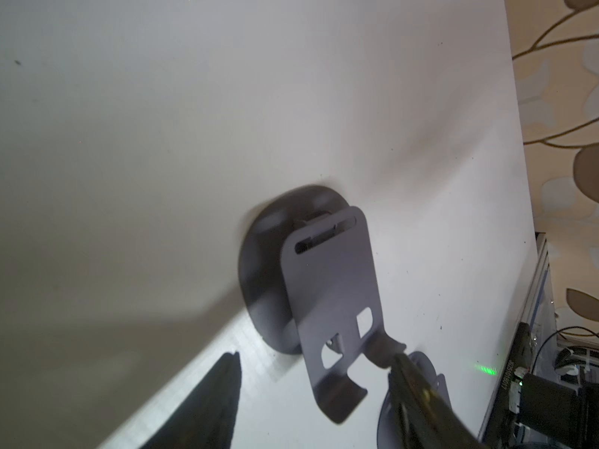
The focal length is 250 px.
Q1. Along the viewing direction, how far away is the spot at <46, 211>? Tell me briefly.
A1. 8.2 cm, roughly.

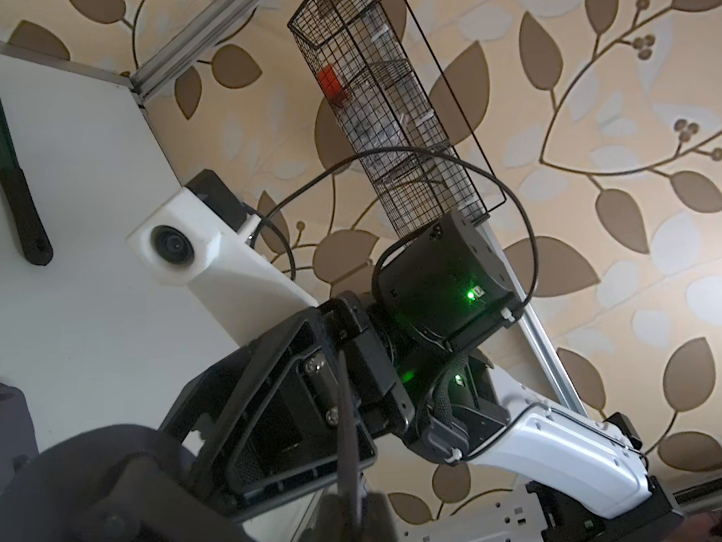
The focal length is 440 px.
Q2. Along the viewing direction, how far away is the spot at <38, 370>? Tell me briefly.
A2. 42.4 cm, roughly.

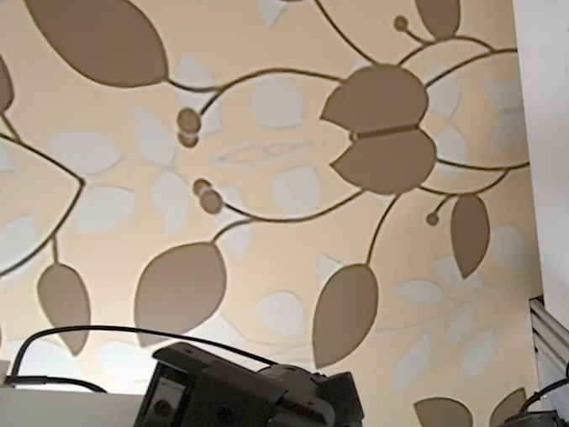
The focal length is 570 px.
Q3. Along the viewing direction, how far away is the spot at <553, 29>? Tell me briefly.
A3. 54.1 cm, roughly.

